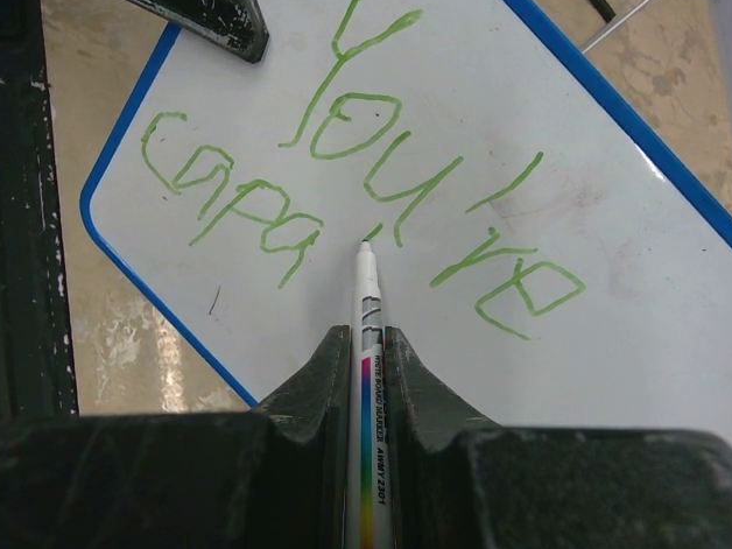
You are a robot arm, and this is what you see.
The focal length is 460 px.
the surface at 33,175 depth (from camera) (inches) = 14.8
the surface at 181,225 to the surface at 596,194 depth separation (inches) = 2.5
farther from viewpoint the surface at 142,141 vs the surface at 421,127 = surface at 142,141
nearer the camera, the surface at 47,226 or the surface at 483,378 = surface at 483,378
